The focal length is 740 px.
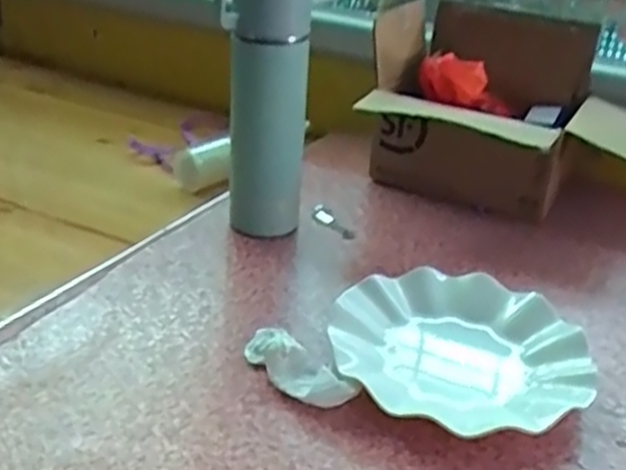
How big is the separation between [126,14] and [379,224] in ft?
1.772

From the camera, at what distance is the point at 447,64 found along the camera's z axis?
2.358ft

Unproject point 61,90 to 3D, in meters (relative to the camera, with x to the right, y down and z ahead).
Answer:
(-0.353, -0.203, 1.052)

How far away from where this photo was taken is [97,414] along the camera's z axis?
18.69 inches

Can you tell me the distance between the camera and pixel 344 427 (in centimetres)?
47.5

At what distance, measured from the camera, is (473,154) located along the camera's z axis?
28.81 inches

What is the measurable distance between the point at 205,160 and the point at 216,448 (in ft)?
1.286

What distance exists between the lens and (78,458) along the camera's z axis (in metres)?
0.439

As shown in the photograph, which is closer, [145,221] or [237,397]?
[237,397]

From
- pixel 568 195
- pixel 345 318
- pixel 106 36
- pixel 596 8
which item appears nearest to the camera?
pixel 345 318

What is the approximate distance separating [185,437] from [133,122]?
620 mm

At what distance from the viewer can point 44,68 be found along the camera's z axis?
107.6cm

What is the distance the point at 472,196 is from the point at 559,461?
356 mm

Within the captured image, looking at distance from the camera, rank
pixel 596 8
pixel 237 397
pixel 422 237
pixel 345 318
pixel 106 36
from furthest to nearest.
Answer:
pixel 596 8 → pixel 106 36 → pixel 422 237 → pixel 345 318 → pixel 237 397

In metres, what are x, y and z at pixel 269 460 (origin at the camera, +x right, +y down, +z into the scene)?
(-0.026, 0.134, 0.445)

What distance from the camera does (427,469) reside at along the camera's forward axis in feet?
1.463

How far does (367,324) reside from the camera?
1.790ft

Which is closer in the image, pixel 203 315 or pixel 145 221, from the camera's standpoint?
pixel 203 315

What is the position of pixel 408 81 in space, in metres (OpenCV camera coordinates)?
(0.105, -0.168, 0.811)

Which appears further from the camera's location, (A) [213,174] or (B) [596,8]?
(B) [596,8]

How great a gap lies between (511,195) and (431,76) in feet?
0.483

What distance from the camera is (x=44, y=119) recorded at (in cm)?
100.9

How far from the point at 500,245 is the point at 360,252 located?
0.456ft
